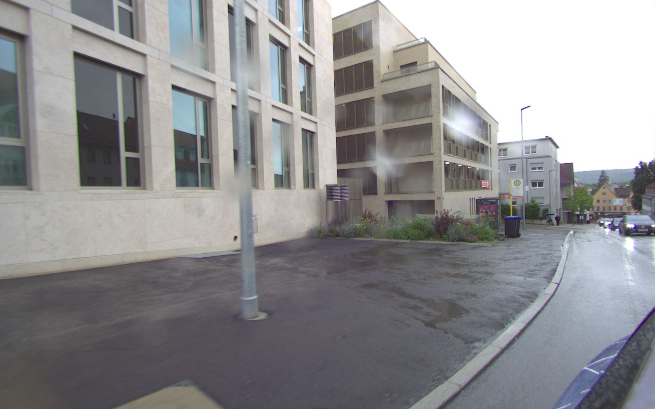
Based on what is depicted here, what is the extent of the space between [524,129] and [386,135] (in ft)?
38.8

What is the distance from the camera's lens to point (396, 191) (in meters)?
30.5

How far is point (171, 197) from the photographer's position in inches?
407

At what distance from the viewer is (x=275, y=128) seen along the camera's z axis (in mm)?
16209

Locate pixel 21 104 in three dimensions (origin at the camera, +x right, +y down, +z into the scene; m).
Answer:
(-6.47, -2.00, 7.27)

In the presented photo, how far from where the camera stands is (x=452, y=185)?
1098 inches

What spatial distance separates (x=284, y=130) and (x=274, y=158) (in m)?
2.48

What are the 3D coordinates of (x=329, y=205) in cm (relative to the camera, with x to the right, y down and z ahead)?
(35, 25, 1918)

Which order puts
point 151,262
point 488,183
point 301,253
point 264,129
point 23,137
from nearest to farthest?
point 23,137
point 151,262
point 301,253
point 264,129
point 488,183

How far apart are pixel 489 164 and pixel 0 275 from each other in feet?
145

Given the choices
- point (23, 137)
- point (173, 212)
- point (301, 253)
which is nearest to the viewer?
point (23, 137)

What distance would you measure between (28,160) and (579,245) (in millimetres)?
18579

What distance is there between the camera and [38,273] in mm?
7109

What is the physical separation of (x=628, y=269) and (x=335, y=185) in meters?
12.9

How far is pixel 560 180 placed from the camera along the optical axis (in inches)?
2470

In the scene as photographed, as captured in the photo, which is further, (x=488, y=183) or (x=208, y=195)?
(x=488, y=183)

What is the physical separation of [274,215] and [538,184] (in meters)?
54.9

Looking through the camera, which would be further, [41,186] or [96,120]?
[96,120]

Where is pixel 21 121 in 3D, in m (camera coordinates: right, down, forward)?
(-6.47, -1.63, 7.26)

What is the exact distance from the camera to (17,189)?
717cm

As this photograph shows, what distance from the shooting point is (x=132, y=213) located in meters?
9.19

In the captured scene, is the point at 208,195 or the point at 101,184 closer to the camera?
the point at 101,184

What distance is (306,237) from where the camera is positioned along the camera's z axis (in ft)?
55.8
